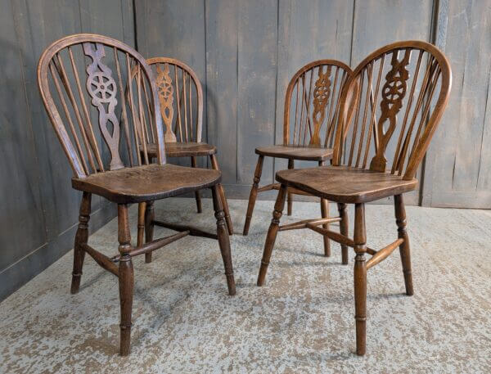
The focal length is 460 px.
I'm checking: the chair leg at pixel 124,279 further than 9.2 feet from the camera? nope
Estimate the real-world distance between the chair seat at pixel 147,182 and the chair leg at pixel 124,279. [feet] 1 foot
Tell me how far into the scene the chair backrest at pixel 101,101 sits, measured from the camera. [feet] 5 feet
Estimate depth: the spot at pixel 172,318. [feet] 5 feet
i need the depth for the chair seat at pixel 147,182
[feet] 4 feet
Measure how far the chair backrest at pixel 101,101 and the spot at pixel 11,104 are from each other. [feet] 1 foot
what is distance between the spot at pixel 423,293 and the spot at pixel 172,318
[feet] 3 feet
